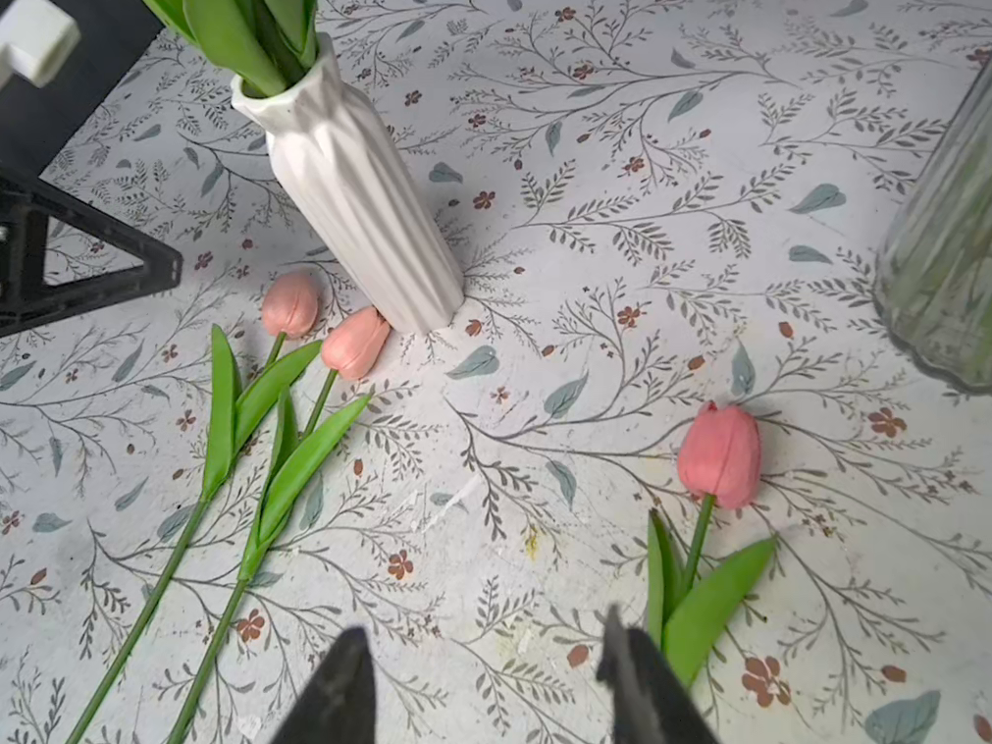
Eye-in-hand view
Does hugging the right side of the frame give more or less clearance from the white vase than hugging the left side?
more
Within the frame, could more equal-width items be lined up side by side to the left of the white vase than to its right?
no
